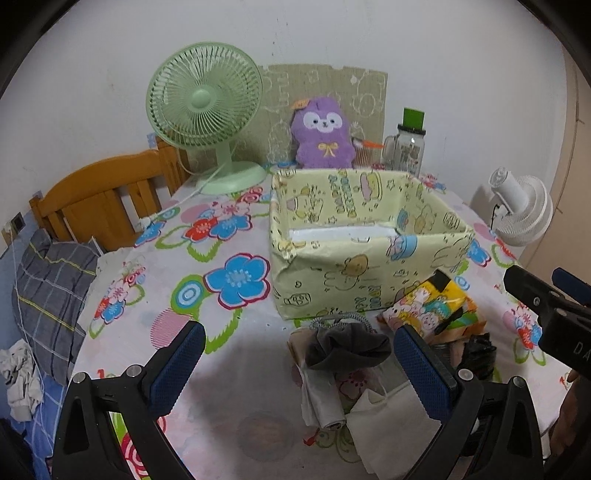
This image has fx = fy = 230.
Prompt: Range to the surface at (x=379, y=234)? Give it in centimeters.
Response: Approx. 31.6 centimeters

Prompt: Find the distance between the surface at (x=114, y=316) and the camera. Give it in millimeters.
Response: Approx. 220 millimeters

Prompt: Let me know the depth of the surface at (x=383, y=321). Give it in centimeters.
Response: Approx. 22.0 centimeters

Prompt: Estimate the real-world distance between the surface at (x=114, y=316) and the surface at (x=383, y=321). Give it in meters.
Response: Approx. 0.331 meters

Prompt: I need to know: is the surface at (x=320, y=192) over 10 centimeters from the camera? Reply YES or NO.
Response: YES

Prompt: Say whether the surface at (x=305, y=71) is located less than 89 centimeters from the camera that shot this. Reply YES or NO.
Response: YES

